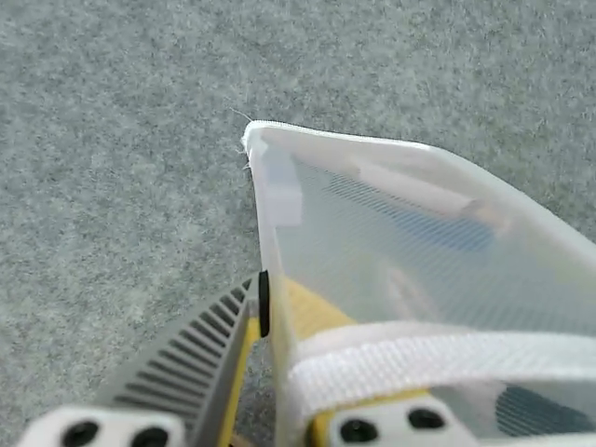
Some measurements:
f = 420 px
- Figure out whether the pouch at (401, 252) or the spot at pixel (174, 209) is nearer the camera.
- That's the pouch at (401, 252).
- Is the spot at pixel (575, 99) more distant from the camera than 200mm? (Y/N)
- Y
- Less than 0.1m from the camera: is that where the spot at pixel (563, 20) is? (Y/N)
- N
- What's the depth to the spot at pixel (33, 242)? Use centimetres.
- Its depth is about 25.0cm.
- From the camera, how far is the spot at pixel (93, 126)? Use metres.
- I'd estimate 0.253m.
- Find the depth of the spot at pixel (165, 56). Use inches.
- About 10.2in from the camera.
